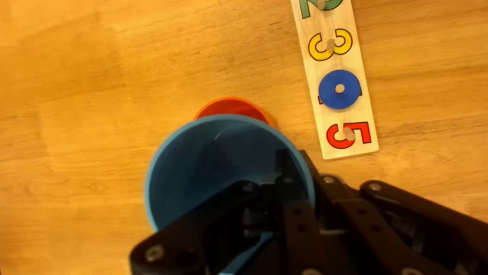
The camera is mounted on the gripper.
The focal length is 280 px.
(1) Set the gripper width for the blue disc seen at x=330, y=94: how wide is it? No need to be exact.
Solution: Approx. 4 cm.
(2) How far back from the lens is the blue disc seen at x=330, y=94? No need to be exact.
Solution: Approx. 27 cm.
